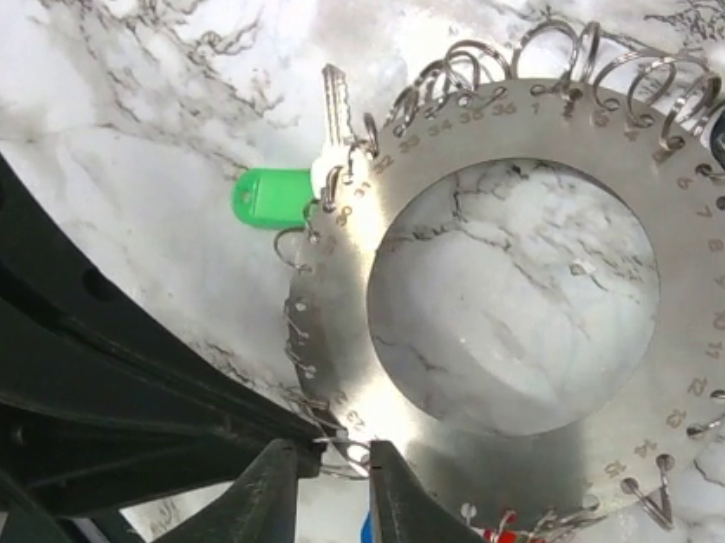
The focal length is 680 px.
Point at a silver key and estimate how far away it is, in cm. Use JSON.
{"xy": [340, 132], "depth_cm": 24.4}
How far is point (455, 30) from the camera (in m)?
0.228
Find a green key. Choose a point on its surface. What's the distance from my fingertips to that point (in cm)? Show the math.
Where the fingertips would meet: at (330, 456), depth ≈ 14.9 cm
Green key: at (271, 198), depth ≈ 25.2 cm
Ahead = object depth - fingertip depth = 25.2 - 14.9 = 10.3 cm
Right of the fingertips ≈ -2.6 cm
Down from the fingertips ≈ -8.2 cm
Straight-line distance = √(ahead² + right² + down²) = √(10.3² + (-2.6)² + (-8.2)²) = 13.4 cm
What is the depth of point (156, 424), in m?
0.167
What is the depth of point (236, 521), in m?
0.098
